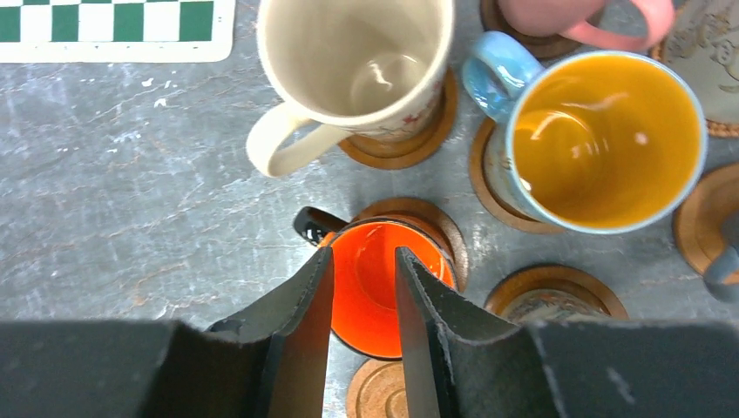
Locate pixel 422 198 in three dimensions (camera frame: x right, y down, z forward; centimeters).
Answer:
(4.5, -1.0, 31.3)

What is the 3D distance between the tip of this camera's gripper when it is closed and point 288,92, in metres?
0.088

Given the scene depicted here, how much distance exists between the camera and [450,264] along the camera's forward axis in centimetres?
22.0

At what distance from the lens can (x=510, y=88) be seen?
0.194m

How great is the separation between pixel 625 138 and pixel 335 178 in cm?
20.9

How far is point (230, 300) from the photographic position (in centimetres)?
35.4

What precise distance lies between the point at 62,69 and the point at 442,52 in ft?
1.358

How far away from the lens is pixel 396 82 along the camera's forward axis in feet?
0.982

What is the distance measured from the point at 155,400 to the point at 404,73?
29.6 cm

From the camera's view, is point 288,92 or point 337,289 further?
point 337,289

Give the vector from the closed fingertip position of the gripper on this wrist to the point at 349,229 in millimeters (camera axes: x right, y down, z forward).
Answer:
(-10, -5, 81)

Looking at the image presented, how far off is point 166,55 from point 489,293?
0.365 meters

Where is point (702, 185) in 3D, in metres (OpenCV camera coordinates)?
(0.240, -0.018, 0.267)

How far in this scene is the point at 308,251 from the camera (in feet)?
1.099

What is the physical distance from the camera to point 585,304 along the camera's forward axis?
0.896 ft

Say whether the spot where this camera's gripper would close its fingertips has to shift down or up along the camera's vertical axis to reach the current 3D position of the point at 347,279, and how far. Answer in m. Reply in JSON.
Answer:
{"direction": "down", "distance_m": 0.036}

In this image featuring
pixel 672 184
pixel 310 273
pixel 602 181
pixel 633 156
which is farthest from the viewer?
pixel 602 181

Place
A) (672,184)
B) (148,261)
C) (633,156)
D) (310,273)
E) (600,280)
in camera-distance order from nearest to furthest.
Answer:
1. (310,273)
2. (672,184)
3. (633,156)
4. (600,280)
5. (148,261)

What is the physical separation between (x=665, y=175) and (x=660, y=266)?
0.457 ft

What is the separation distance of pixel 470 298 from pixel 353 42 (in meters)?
0.216

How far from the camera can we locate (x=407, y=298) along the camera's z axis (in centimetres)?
10.1

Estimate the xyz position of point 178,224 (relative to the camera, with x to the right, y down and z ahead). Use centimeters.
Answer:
(-18.3, 1.3, 36.1)

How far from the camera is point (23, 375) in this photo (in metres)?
0.031

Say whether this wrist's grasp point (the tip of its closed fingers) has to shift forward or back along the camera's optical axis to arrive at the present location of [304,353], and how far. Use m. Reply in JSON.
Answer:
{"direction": "back", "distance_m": 0.073}

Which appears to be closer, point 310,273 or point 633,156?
point 310,273

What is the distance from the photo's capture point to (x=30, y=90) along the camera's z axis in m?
0.389

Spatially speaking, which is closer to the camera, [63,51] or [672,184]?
[672,184]
